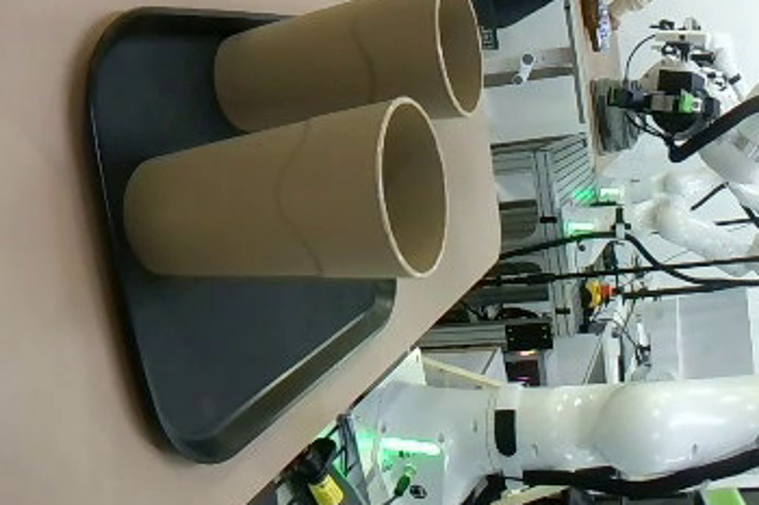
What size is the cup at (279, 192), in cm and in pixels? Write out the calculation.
Actual span ≈ 17.2 cm
Opposite edges: (123, 199), (446, 185)
Span in the image = √((446 - 123)² + (199 - 185)²) = 323 px
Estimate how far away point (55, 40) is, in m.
0.344
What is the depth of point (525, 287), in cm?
250.3
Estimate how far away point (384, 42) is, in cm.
42.8
